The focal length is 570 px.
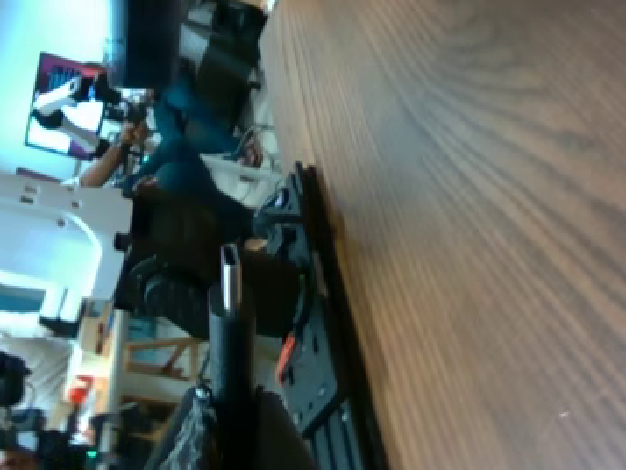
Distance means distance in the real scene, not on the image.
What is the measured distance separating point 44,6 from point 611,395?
4.023 m

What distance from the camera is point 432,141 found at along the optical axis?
382mm

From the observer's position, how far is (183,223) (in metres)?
0.372

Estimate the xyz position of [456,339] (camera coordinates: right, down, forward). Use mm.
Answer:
(75, 55, 316)

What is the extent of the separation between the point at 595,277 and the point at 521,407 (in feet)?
0.219

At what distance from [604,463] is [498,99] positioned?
0.634 feet

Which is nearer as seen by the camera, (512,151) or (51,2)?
(512,151)

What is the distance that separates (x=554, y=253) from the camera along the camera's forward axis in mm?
274

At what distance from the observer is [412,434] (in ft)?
1.083

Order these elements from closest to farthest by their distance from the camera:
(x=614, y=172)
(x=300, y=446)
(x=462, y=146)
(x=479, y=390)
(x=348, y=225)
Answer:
(x=300, y=446) → (x=614, y=172) → (x=479, y=390) → (x=462, y=146) → (x=348, y=225)

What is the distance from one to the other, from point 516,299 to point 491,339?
24 millimetres

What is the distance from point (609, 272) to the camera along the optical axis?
0.809 feet

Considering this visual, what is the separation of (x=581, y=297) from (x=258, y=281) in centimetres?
21.7

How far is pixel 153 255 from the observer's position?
35.4 cm

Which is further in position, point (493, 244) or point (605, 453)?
point (493, 244)

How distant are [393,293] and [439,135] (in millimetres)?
106

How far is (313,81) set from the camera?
1.976 feet

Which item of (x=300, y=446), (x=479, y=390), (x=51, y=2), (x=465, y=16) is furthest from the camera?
(x=51, y=2)

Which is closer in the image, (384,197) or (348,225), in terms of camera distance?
(384,197)

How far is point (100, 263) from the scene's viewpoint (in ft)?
1.146

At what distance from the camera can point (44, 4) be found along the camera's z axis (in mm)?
3453

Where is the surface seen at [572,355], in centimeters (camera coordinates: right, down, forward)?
(10.8, 5.0, 25.3)

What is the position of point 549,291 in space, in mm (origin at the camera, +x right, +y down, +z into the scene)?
(106, 25, 271)
